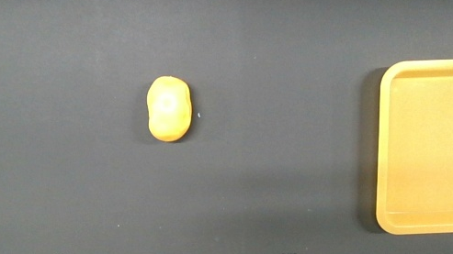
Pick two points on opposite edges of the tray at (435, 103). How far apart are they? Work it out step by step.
True size: about 26.2 cm
Edge pixels: (434, 60), (434, 232)
Size in pixels = 232 - 60 = 172 px
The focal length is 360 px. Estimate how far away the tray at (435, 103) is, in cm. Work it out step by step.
Depth = focal length * true size / size in pixels = 360 * 26.2 / 172 = 54.8 cm
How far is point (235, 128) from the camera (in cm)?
54.9
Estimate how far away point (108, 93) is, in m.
0.541
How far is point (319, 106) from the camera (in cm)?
54.4
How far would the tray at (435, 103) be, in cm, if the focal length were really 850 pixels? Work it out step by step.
Depth = focal length * true size / size in pixels = 850 * 26.2 / 172 = 129.5 cm
